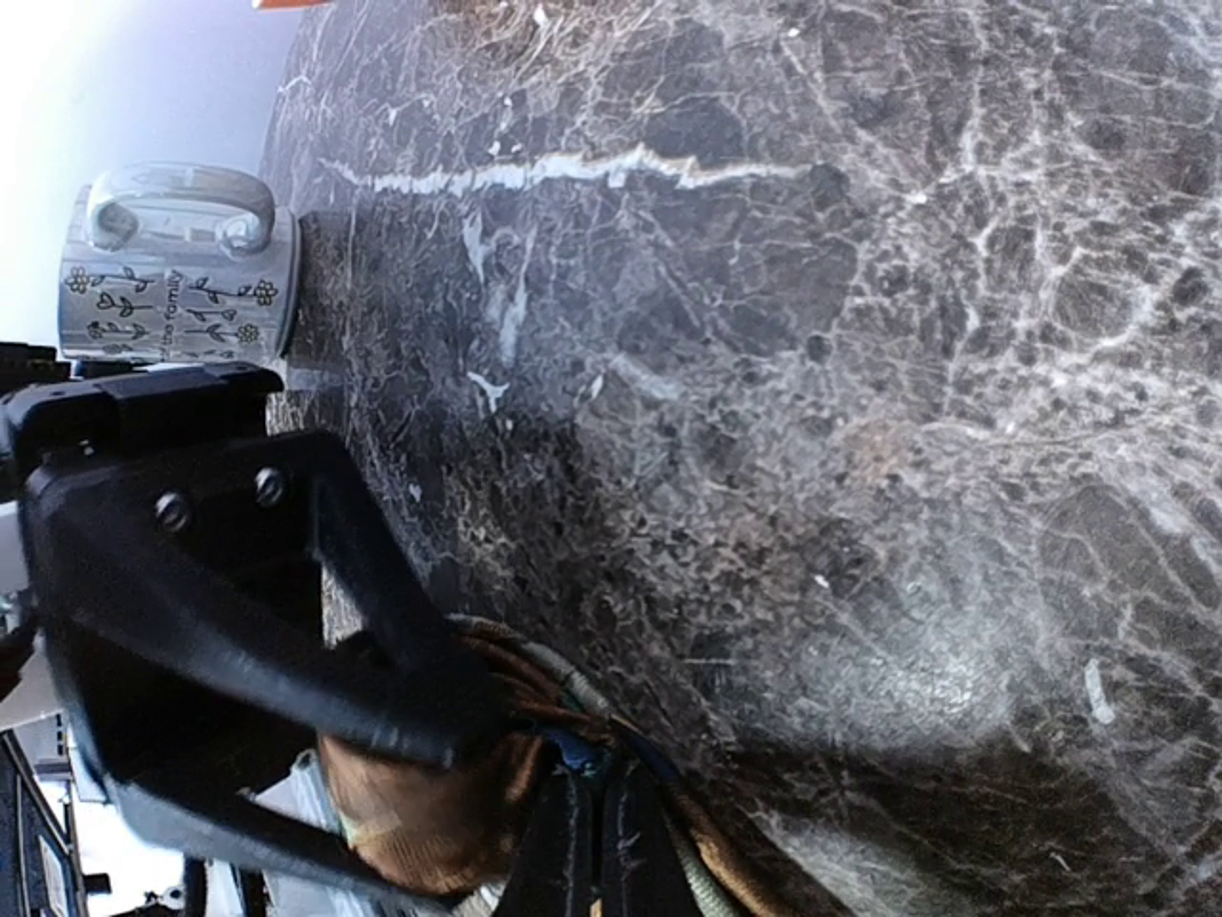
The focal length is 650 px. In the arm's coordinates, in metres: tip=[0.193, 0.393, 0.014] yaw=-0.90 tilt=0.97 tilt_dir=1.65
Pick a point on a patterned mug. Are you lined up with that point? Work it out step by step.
Patterned mug: at (180, 253)
Spot straight below the gripper: (595, 791)
Gap right in the image: about -0.232 m
Gap up in the image: about 0.151 m
Image right, in the arm's axes = (cos(yaw), sin(yaw)) = (cos(-0.90), sin(-0.90)) = (0.622, -0.783)
Image up, in the arm's axes = (-sin(yaw), cos(yaw)) = (0.783, 0.622)
Move = gap right * image right + gap up * image up = -0.232 * (0.622, -0.783) + 0.151 * (0.783, 0.622) = (-0.026, 0.276) m
Goal = tip + move = (0.193, 0.393) + (-0.026, 0.276) = (0.167, 0.669) m
Distance to move = sqrt((-0.026)^2 + 0.276^2) = 0.277 m
Lined up (within 0.02 m)? 0.277 >= 0.02, so no
